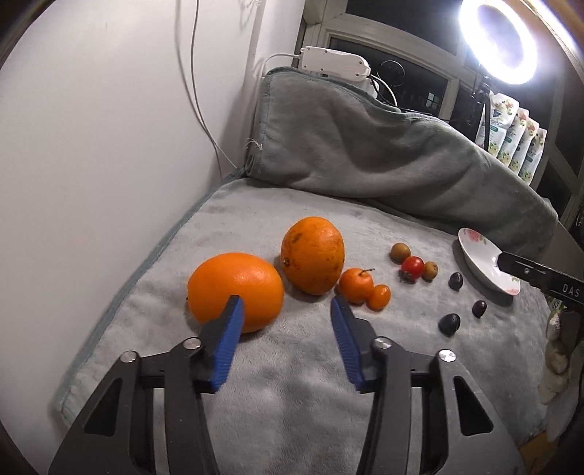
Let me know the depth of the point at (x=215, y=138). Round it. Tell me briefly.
Measured from the camera, the point at (x=215, y=138) is 12 inches away.

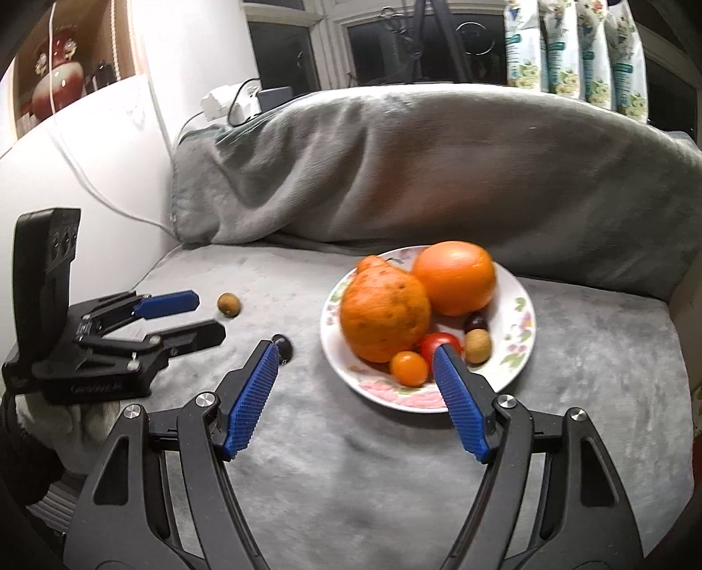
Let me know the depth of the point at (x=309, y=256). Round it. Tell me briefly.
Measured from the camera, the point at (x=309, y=256) is 14 inches away.

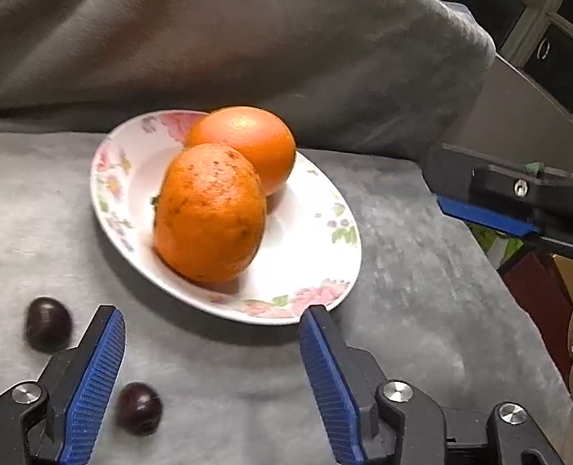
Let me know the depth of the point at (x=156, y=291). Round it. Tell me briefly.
Measured from the camera, the point at (x=156, y=291) is 8 inches away.

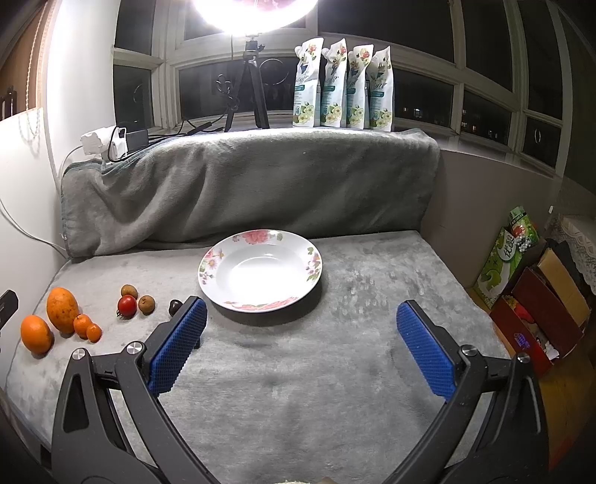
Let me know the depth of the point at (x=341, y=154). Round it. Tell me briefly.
Measured from the camera, the point at (x=341, y=154) is 14 inches away.

